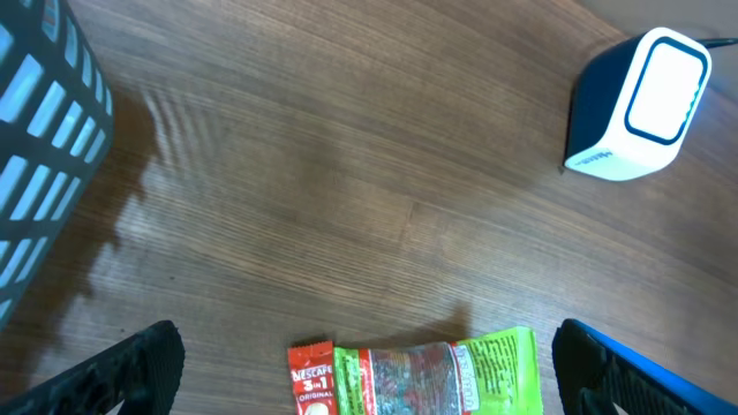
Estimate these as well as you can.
Q: How far in front of the tool tip does the snack bag at pixel [469, 376] sit along the tool axis, ignoring sideways offset in meters?
A: around 0.130 m
Q: Left/right offset of the snack bag at pixel [469, 376] with respect to the end effector in meters?
A: 0.077 m right
